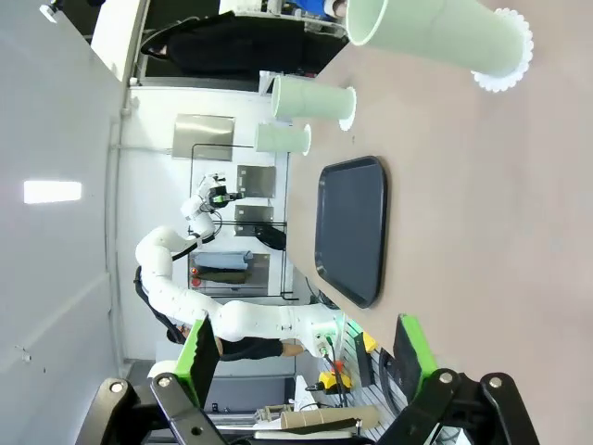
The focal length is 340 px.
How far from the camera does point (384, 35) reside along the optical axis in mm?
221

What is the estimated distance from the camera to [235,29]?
2.011 m

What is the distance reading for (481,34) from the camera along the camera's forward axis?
0.222 meters

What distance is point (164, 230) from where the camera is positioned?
46.72 inches

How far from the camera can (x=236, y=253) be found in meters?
4.353

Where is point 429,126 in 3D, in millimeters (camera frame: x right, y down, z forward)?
(171, -141, 408)

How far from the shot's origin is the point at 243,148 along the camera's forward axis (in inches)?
167.63

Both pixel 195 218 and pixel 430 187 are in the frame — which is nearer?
pixel 430 187

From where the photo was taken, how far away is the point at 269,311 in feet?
3.430

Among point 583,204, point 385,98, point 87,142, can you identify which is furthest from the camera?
point 87,142

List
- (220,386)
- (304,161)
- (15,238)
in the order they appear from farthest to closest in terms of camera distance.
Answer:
(220,386)
(15,238)
(304,161)

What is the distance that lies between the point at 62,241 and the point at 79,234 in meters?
0.338

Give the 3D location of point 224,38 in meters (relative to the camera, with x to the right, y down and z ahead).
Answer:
(-0.523, -1.351, 2.026)

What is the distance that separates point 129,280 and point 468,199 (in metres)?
4.498

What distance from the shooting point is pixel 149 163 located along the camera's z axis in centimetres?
394.0

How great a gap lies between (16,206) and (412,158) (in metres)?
2.591

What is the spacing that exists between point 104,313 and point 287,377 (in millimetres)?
2816

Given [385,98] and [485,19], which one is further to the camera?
[385,98]

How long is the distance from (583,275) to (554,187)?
79mm

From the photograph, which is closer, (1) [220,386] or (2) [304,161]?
(2) [304,161]

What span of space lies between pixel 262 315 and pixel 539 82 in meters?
0.949

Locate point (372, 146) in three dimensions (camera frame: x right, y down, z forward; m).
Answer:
(0.129, -0.153, 0.573)

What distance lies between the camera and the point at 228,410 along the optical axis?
4.765 m
